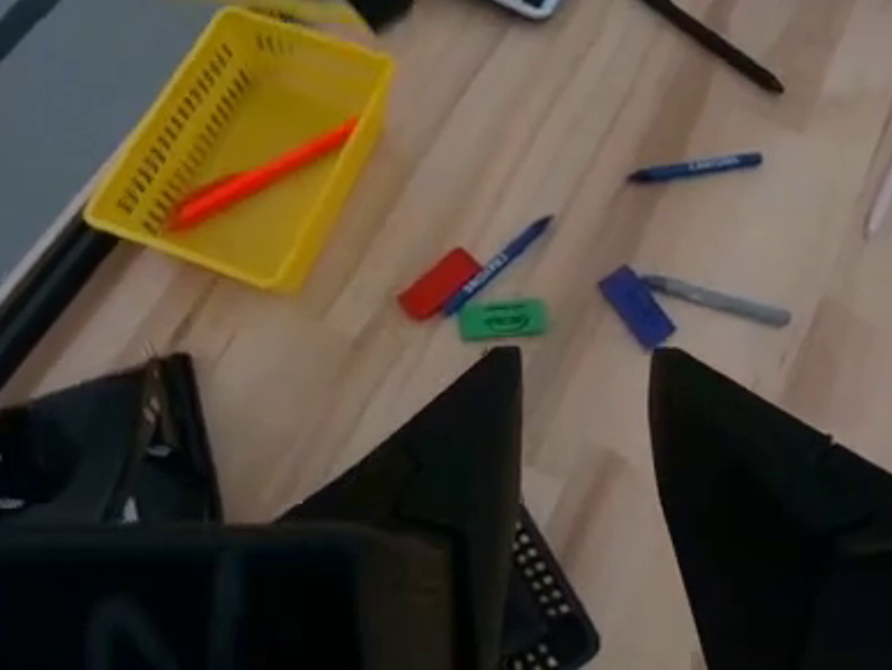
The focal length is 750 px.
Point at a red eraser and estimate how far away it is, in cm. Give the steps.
Position in the image: (456, 269)
Edge pixels: (407, 313), (469, 257)
Apparent size = √((469 − 407)² + (313 − 257)²) = 84 px
Actual size ≈ 4.8 cm
Distance = focal length × actual size ÷ apparent size = 750 × 4.8 ÷ 84 = 42.9 cm
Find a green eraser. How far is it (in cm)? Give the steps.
Position in the image: (511, 319)
Edge pixels: (461, 323), (546, 315)
Apparent size = √((546 − 461)² + (323 − 315)²) = 85 px
Actual size ≈ 4.8 cm
Distance = focal length × actual size ÷ apparent size = 750 × 4.8 ÷ 85 = 42.4 cm
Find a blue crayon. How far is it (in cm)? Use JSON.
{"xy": [532, 232], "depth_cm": 44.6}
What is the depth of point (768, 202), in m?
0.47
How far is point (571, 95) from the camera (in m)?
0.49
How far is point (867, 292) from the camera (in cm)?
44.7
